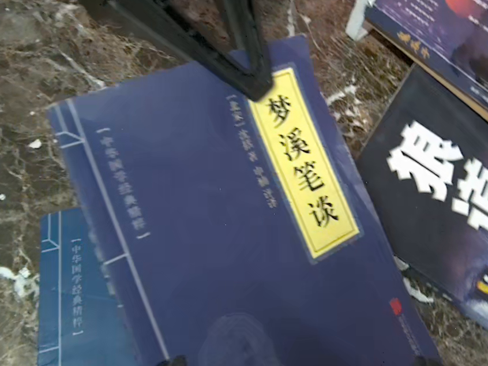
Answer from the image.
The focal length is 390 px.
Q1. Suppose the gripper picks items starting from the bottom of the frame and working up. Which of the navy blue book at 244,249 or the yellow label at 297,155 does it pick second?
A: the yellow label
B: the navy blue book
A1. A

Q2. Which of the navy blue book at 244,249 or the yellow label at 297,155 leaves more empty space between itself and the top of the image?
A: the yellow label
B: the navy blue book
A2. B

